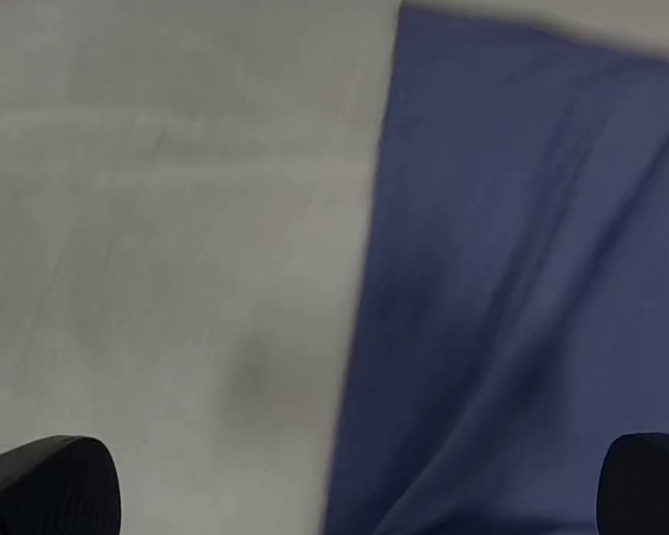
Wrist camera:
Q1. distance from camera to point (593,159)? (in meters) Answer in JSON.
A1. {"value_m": 0.296}

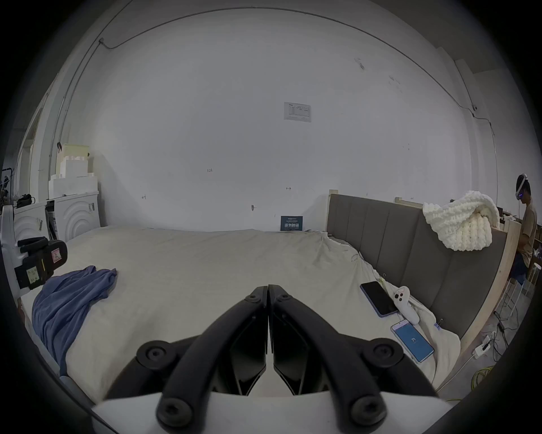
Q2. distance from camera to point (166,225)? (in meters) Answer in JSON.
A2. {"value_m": 1.180}

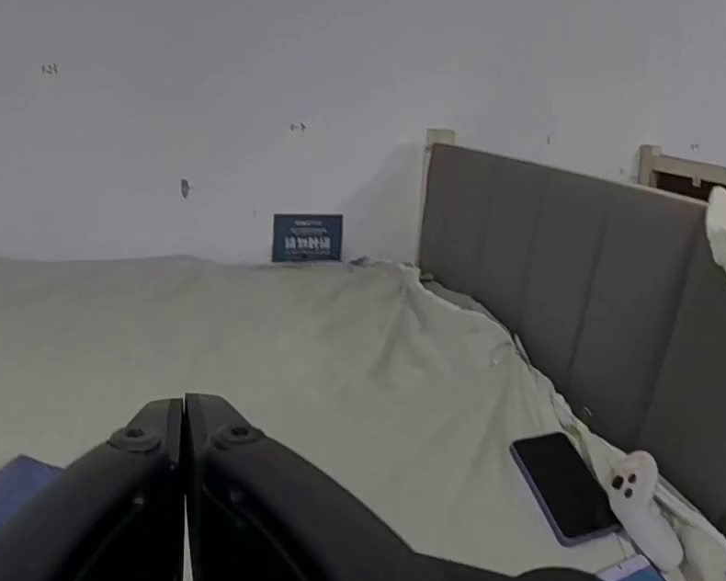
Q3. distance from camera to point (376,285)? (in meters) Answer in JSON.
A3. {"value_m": 1.115}

